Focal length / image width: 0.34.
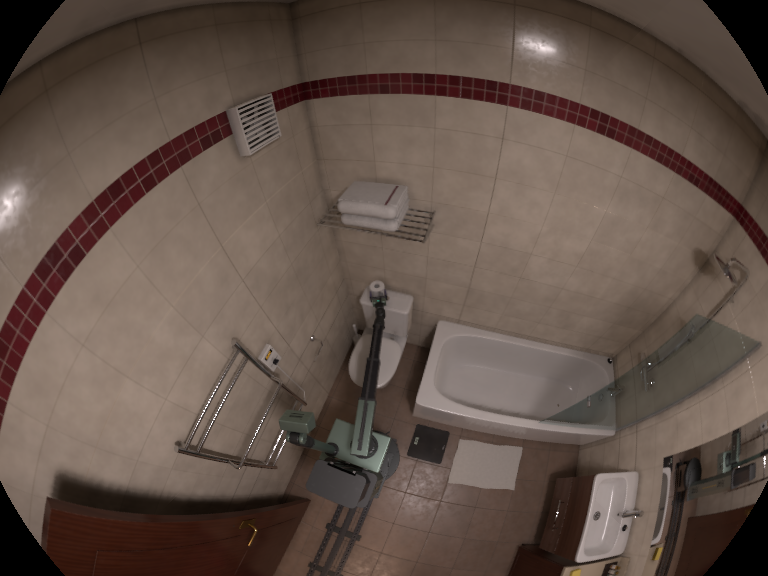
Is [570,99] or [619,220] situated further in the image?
[619,220]

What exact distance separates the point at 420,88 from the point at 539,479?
9.352 ft

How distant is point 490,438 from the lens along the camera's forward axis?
1.86 metres

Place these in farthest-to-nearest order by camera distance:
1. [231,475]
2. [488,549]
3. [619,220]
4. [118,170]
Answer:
[488,549] > [231,475] > [619,220] > [118,170]

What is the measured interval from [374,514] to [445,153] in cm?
249.6

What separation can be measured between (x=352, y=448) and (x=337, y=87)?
5.805 feet

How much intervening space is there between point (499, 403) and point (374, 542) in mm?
1596

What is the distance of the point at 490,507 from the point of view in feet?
4.77

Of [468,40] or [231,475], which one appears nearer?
[468,40]

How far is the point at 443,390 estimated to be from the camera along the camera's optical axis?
2039mm

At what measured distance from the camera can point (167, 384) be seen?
0.66 m

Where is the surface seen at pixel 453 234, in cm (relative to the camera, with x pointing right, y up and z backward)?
(38.7, 29.8, -138.7)

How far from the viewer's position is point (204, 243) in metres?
0.76

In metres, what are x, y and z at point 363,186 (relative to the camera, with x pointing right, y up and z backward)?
(-0.103, 0.509, -1.230)

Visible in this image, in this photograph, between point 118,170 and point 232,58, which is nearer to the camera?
point 118,170

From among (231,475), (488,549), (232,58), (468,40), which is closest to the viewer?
(232,58)

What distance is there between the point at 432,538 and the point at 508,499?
0.70 metres

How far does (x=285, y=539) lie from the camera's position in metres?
1.20

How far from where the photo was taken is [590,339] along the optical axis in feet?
5.18

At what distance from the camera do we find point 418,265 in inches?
65.77

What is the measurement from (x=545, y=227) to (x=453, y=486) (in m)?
2.01

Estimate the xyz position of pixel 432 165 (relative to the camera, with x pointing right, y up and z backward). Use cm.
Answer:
(23.0, 58.0, -111.9)

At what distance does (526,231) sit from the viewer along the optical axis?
1191 millimetres
